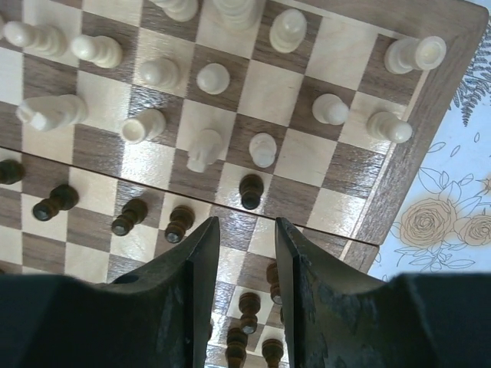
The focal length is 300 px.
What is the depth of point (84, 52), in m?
0.139
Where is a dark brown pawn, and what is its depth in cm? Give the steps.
Pixel: (135, 210)
Endpoints: (113, 233), (144, 202)
Apparent span = sqrt((144 - 113)**2 + (233 - 202)**2) = 44 px
Physical span ~ 2.8 cm
Distance from the camera = focal length * physical span / apparent span = 300 * 2.8 / 44 = 19.1 cm
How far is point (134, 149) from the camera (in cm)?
18.2
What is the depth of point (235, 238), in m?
0.201
